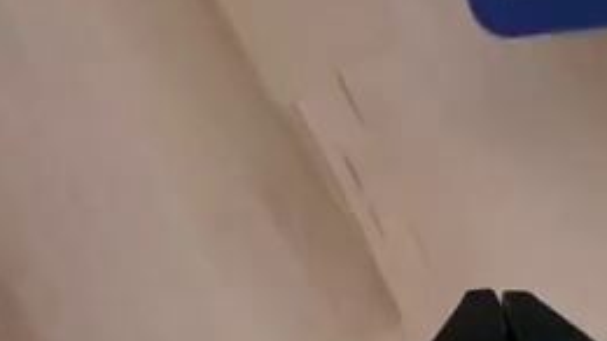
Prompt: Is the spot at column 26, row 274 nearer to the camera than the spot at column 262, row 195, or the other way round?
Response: the spot at column 262, row 195

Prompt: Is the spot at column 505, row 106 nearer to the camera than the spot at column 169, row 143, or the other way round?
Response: the spot at column 505, row 106

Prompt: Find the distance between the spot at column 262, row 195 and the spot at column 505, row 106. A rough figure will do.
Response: 0.08 m

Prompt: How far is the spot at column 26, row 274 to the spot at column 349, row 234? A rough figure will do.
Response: 0.12 m

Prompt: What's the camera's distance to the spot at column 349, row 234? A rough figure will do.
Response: 0.22 m

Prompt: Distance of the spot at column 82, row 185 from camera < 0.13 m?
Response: no

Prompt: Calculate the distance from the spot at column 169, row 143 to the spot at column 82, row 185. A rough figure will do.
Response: 0.04 m

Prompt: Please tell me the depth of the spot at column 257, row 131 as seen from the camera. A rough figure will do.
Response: 0.23 m

